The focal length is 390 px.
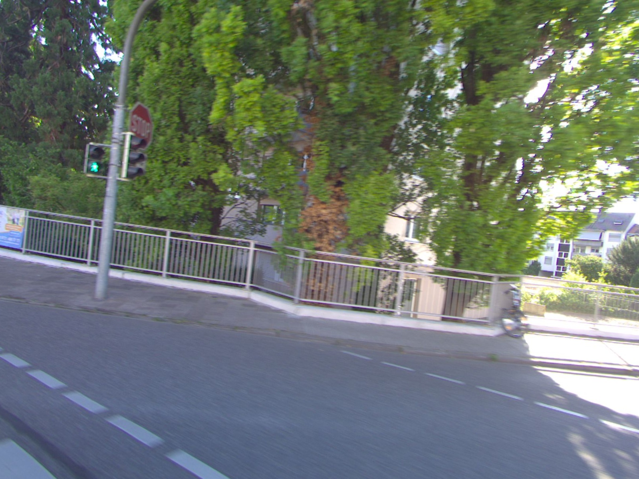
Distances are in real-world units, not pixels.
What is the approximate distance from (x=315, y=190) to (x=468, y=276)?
12.8 feet

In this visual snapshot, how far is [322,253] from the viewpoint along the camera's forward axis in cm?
832

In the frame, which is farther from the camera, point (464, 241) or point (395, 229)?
point (395, 229)

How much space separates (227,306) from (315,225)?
2.54 meters

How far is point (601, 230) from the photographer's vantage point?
237ft

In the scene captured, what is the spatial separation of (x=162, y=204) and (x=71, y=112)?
61.9ft

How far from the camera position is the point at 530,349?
7743 millimetres

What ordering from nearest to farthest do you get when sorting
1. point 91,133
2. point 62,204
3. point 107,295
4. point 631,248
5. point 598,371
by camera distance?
point 598,371, point 107,295, point 62,204, point 91,133, point 631,248

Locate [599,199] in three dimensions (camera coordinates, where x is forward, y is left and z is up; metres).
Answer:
(8.91, -6.52, 0.89)

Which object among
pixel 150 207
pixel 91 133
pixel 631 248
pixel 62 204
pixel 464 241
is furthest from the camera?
pixel 631 248

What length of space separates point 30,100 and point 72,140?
2776mm

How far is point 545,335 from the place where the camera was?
9.30m

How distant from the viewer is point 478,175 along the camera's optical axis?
913 centimetres

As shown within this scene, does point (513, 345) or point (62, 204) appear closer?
point (513, 345)

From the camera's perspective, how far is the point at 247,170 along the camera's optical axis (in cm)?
916

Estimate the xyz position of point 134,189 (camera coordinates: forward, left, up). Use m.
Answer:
(10.20, 4.65, 1.20)

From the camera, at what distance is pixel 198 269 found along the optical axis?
10576 millimetres

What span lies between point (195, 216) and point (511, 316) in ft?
26.4

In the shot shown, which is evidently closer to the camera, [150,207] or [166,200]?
[166,200]

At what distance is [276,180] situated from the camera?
9017 millimetres

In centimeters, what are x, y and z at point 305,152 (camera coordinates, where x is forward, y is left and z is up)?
(914, 32, 192)

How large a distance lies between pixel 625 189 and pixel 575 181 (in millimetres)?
2666

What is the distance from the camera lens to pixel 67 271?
32.6 ft
